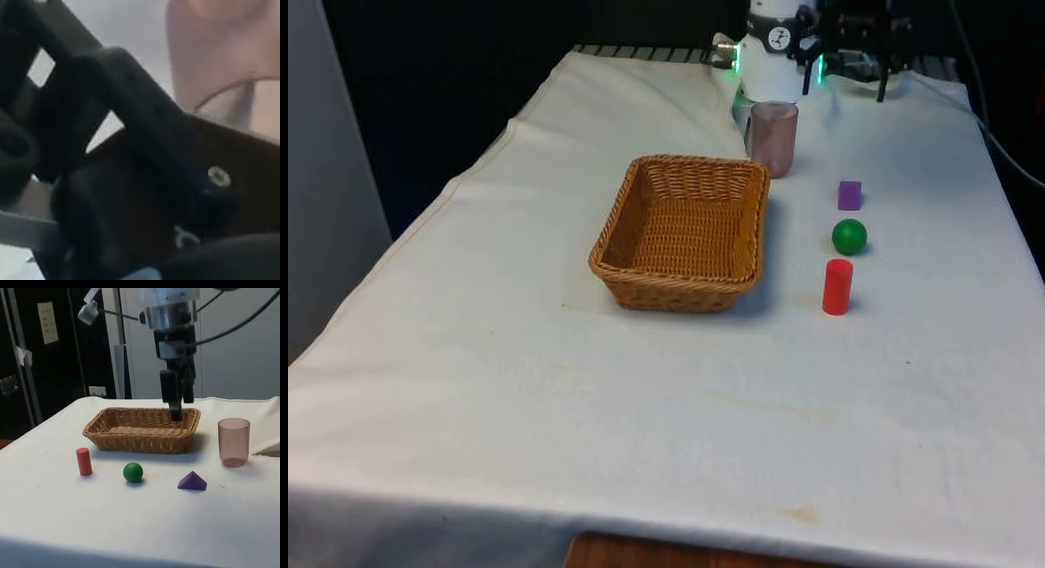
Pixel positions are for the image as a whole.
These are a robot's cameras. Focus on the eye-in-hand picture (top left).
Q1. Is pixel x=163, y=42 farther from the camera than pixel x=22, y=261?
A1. No.

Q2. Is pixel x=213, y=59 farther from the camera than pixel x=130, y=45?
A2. No.

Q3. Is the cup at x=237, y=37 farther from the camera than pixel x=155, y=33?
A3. No.

